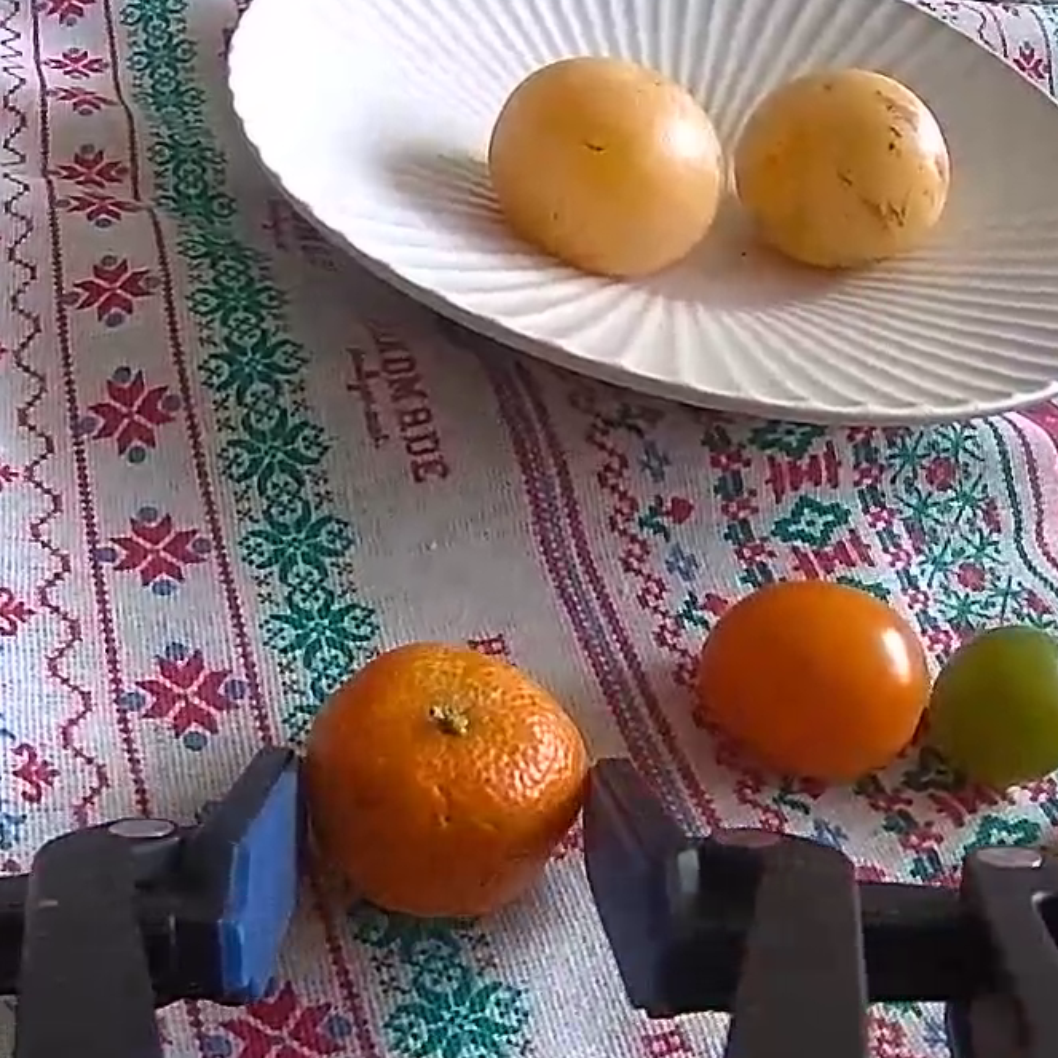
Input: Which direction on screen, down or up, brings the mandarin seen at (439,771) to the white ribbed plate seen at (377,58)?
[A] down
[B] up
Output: B
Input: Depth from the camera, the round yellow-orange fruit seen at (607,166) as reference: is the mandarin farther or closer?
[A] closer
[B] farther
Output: A
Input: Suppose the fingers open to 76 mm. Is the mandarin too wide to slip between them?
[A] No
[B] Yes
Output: A
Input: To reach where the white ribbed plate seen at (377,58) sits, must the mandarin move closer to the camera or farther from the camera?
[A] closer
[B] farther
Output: B
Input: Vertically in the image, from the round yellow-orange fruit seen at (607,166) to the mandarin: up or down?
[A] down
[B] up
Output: A
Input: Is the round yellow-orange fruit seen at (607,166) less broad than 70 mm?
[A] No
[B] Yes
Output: B
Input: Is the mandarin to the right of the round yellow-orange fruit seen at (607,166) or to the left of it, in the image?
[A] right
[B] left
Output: B
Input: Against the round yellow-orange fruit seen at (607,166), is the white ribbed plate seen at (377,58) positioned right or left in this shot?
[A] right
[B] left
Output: B
